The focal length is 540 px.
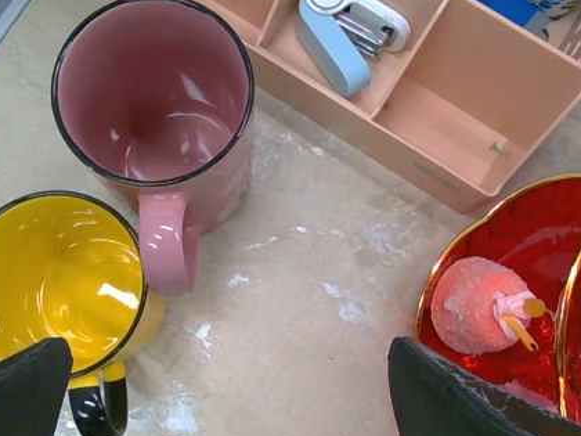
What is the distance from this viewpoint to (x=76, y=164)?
0.34m

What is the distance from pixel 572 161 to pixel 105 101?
11.70 inches

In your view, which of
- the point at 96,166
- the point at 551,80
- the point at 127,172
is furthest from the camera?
the point at 127,172

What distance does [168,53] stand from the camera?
0.882 feet

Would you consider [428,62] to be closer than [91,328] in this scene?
No

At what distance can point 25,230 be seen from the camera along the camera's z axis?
10.46 inches

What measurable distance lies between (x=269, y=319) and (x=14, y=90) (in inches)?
8.80

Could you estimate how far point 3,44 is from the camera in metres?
0.35

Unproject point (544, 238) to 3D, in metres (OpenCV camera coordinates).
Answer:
(0.152, 0.013, 0.332)

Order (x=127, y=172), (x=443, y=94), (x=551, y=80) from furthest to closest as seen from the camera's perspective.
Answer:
(x=443, y=94) → (x=127, y=172) → (x=551, y=80)

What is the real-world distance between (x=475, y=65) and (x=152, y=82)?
0.18 m

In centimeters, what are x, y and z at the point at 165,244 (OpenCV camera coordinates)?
(-5.3, 1.1, 22.4)

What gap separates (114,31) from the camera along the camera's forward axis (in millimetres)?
244

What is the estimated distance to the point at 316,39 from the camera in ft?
1.05

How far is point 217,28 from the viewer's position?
0.24 metres

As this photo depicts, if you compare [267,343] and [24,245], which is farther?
[267,343]

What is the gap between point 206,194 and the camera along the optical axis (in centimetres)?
25.5

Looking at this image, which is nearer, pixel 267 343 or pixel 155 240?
pixel 155 240

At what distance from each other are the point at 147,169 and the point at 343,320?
154 mm

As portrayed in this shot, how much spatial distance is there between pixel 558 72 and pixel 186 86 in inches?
7.69

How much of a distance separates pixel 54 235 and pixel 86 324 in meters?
0.06

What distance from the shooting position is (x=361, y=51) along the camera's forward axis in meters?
0.33

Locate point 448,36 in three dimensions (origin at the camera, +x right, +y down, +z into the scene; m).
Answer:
(0.088, -0.101, 0.314)
